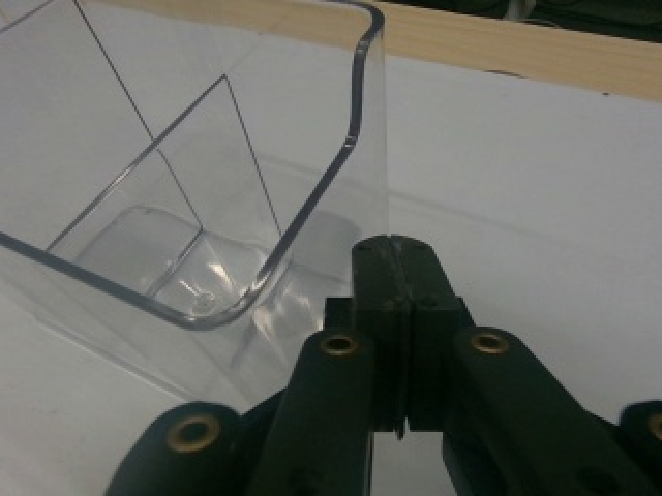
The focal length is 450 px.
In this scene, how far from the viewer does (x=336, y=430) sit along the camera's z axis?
0.05 meters

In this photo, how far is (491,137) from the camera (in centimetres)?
20.0

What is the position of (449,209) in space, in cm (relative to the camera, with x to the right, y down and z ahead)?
(4.8, -1.5, 17.8)

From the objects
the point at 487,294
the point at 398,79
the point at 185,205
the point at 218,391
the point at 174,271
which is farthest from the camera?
the point at 398,79

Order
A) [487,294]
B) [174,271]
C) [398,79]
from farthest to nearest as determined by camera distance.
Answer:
[398,79] → [174,271] → [487,294]

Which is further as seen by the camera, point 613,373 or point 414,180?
point 414,180

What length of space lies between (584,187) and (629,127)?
0.04 metres

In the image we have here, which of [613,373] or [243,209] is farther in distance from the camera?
[243,209]

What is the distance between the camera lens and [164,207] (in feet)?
0.66

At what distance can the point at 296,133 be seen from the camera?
21.8 centimetres

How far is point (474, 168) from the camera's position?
19.0cm

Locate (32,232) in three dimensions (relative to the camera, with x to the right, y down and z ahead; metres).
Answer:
(-0.131, -0.007, 0.201)

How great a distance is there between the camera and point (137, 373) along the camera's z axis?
154 millimetres

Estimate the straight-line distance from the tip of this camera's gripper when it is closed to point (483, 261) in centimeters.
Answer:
6.6

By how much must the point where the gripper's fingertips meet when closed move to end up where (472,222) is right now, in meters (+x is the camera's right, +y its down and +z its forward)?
(0.042, -0.016, 0.061)

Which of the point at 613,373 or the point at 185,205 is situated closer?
the point at 613,373

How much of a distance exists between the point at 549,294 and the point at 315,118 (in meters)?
0.14

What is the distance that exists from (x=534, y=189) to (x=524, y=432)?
14.8 centimetres

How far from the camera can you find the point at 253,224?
0.615 feet

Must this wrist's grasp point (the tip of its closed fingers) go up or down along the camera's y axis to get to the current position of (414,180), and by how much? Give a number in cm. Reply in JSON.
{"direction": "up", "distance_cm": 3.5}

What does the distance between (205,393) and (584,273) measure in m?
0.13

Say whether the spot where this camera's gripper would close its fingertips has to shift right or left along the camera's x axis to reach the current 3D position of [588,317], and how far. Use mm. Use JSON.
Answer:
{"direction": "right", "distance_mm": 72}

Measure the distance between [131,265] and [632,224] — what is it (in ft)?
0.64

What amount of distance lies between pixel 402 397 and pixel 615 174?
0.15m

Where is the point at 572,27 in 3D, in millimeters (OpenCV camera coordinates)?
(743, -679, 1345)

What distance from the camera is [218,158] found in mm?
215

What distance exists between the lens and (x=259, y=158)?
211 mm
